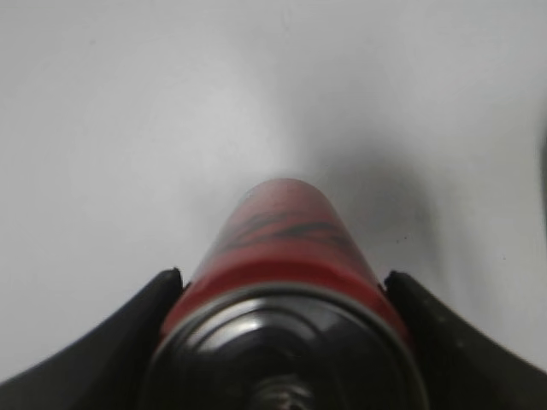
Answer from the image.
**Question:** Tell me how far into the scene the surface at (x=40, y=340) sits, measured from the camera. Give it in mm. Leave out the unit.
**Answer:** 255

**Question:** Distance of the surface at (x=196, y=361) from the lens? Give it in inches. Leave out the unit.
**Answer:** 3.2

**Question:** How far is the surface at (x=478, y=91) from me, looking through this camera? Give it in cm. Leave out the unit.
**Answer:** 22.1

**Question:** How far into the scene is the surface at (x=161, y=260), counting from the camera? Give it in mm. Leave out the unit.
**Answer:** 244

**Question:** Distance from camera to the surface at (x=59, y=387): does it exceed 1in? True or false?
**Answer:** True.

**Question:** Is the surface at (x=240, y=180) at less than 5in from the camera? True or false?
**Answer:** False.

